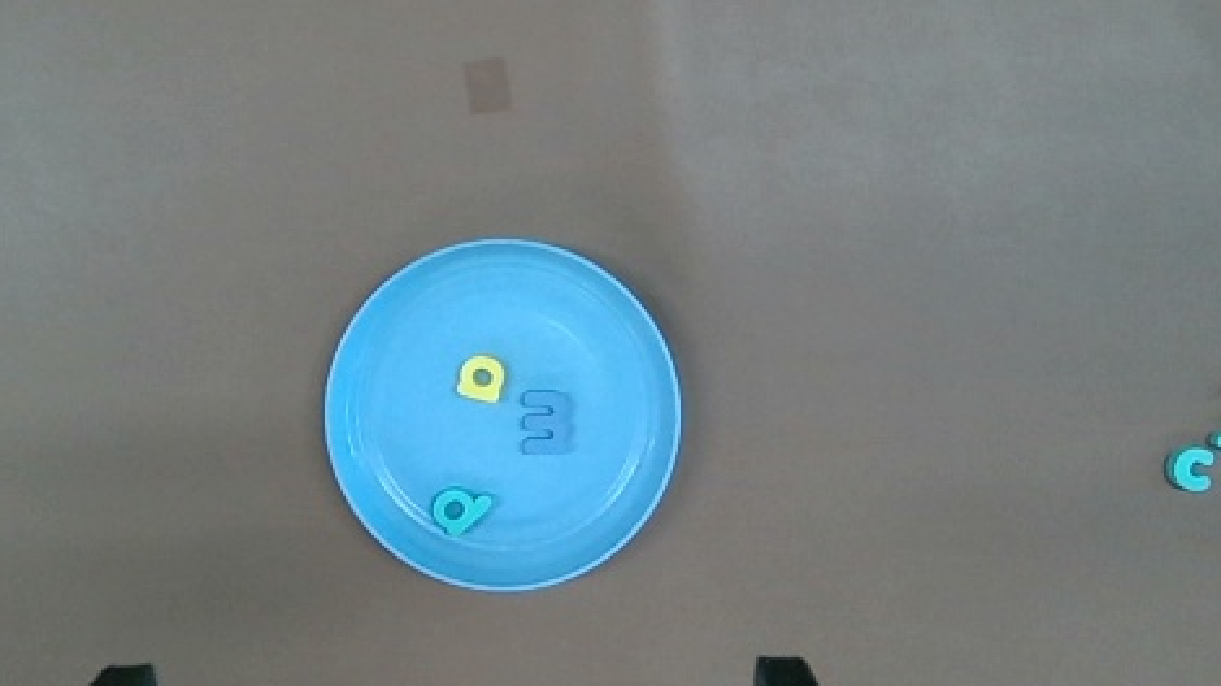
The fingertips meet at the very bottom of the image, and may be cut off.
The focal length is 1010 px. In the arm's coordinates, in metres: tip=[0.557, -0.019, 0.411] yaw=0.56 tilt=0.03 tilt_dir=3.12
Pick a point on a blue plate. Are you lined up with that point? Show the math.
Blue plate: at (502, 385)
Where the gripper would land: (529, 358)
Error right in the picture ≈ -0.015 m
Error up in the picture ≈ -0.015 m
Picture right, in the arm's axes = (cos(yaw), sin(yaw)) = (cos(0.56), sin(0.56)) = (0.847, 0.531)
Picture up, in the arm's axes = (-sin(yaw), cos(yaw)) = (-0.531, 0.847)
Move = error right · picture right + error up · picture up = -0.015 · (0.847, 0.531) + (-0.015) · (-0.531, 0.847) = (-0.005, -0.021) m
Target = tip + move = (0.557, -0.019) + (-0.005, -0.021) = (0.552, -0.040) m
Distance to move = √((-0.005)² + (-0.021)²) = 0.022 m
Lined up (within 0.02 m)? 0.022 ≥ 0.02, so no
